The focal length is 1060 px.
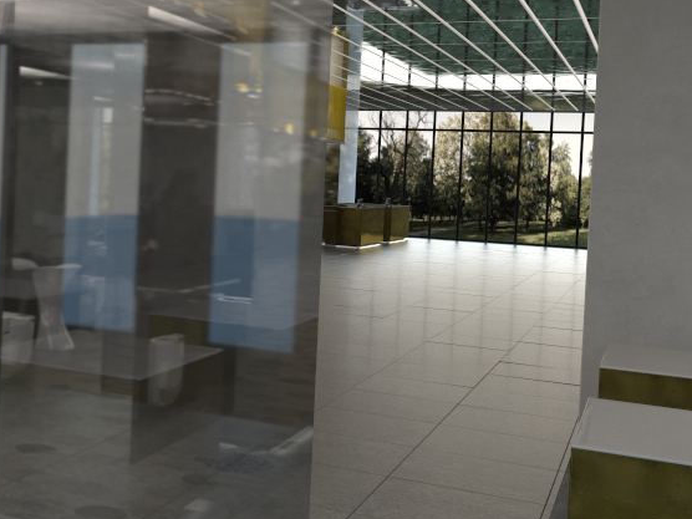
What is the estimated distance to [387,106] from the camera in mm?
49780

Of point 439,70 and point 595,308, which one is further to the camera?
point 439,70

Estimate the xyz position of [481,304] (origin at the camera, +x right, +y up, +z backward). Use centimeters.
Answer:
(266, -91, -2439)

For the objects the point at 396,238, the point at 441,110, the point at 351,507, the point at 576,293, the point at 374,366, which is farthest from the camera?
the point at 441,110

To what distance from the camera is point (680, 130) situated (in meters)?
11.8

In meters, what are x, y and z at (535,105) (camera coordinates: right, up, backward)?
(7.33, 6.34, -46.95)

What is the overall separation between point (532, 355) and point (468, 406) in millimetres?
4633

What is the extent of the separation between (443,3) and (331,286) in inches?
297

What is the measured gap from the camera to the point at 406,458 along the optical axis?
10.3m

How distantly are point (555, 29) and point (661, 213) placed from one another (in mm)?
13507

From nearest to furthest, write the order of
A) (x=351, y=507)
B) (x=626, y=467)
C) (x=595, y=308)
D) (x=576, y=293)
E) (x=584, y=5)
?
(x=626, y=467), (x=351, y=507), (x=595, y=308), (x=584, y=5), (x=576, y=293)

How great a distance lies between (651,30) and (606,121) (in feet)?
3.20

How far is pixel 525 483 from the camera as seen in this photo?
32.5ft

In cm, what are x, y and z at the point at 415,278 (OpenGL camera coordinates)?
(166, -46, -2989)

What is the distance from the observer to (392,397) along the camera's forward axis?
43.0ft

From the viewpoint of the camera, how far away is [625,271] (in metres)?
12.0

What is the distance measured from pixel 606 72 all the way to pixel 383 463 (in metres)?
4.75

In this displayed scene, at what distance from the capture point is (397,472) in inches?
385

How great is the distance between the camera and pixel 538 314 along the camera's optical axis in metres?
23.3

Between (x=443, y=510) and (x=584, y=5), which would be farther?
(x=584, y=5)

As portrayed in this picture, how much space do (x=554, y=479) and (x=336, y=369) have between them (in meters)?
4.90

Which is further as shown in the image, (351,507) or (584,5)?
(584,5)

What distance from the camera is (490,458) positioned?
1066 cm
